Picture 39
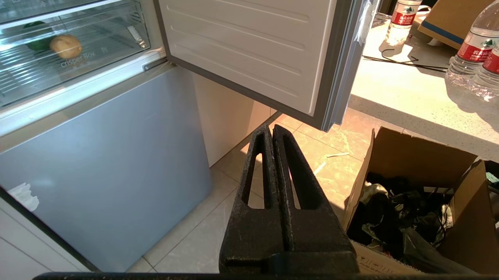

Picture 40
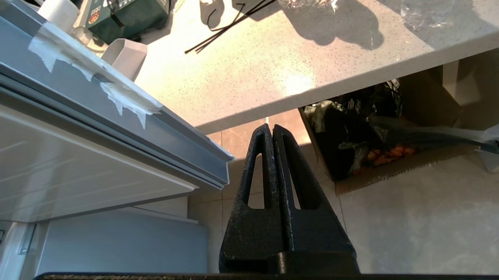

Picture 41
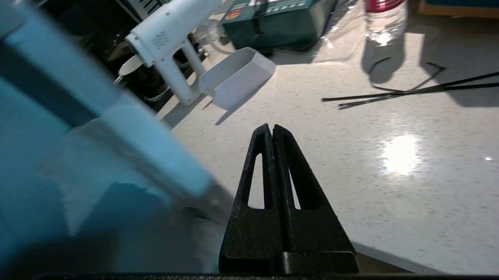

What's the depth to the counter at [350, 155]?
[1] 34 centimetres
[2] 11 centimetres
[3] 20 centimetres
1
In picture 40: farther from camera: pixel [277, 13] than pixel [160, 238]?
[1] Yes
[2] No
2
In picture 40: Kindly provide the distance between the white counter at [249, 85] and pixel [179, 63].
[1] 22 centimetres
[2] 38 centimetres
1
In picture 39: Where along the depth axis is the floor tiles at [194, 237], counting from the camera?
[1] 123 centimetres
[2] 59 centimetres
1
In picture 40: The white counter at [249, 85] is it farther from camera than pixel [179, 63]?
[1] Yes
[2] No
2
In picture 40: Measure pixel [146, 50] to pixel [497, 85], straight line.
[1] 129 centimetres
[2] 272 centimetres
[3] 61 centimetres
1
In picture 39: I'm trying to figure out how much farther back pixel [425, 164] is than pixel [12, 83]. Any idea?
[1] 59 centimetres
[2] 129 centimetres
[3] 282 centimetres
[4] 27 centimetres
1
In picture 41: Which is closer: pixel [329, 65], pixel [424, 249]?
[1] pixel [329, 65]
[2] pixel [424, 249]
2
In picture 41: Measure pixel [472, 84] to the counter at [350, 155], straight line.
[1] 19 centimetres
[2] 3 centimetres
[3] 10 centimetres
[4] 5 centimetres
1
